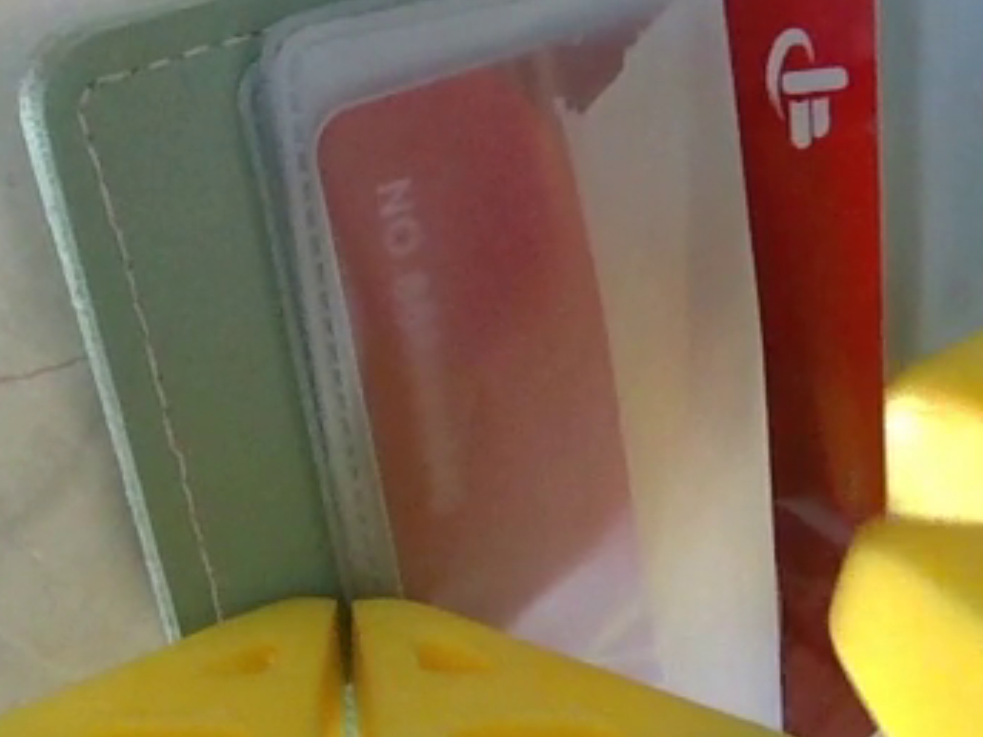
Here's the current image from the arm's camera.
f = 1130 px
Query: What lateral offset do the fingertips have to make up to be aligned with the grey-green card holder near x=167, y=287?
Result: Around 0.5 inches left.
